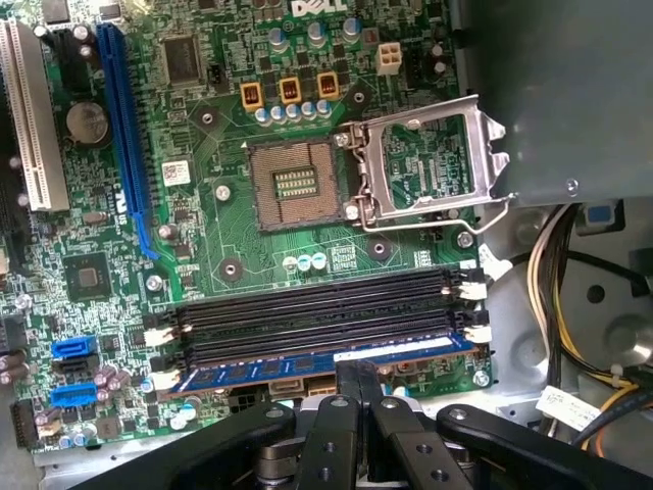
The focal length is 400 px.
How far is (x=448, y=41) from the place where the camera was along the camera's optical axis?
0.197 meters

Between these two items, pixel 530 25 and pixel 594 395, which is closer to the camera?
pixel 530 25

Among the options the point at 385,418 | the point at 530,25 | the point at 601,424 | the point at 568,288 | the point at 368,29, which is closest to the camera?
the point at 385,418

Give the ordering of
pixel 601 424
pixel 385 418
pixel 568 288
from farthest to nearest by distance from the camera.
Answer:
pixel 568 288 → pixel 601 424 → pixel 385 418

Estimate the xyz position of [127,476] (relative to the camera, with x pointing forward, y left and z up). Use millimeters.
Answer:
(79, 40, -45)

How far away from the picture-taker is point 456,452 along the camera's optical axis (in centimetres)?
10.0

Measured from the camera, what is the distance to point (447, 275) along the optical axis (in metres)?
0.195

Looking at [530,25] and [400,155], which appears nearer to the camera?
[530,25]

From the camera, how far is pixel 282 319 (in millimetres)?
200

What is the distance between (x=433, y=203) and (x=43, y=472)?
25.0cm

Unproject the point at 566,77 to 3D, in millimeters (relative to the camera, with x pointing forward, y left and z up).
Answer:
(131, -79, 56)

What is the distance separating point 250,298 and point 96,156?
105 mm

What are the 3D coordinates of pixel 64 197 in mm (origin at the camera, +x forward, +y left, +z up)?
(197, 129, 26)

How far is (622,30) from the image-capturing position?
10.6cm

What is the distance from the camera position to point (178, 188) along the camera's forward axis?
0.658 feet

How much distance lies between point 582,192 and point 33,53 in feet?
0.789

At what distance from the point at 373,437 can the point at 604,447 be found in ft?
0.528

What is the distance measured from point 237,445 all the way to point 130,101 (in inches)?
6.70

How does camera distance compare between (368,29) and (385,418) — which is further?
(368,29)

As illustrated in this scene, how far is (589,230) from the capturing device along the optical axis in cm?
21.4

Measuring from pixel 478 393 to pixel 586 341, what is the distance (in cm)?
6.6

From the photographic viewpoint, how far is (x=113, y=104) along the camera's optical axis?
0.187 meters

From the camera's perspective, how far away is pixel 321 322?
201mm
